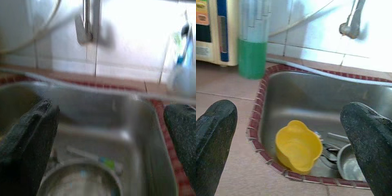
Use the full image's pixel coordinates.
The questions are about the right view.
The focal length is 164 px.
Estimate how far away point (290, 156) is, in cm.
34.4
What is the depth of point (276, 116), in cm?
47.2
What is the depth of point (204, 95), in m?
0.283
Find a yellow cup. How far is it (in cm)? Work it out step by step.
Pixel: (298, 145)
Endpoints: (276, 132), (316, 159)
Apparent size = sqrt((316 - 276)^2 + (159 - 132)^2) = 48 px
Real size ≈ 10.5 cm
Distance = focal length * real size / apparent size = 164 * 10.5 / 48 = 35.9 cm
